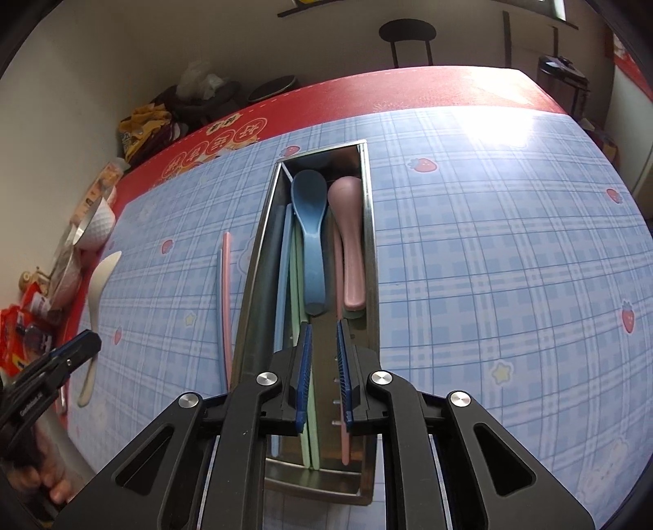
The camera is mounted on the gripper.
what is distance of the spot at 148,129 to the camera
27.1in.

What's the distance from my viewpoint to the spot at 204,205?
12.8in.

Tell me how far into the scene the spot at 259,326 sits, measured from the camera.
7.1in.

What is the direct line distance between the spot at 463,177 and the spot at 251,309?
9.0in.

If you measured from the camera, would the spot at 251,309 or the spot at 284,113 be closer?
The spot at 251,309.

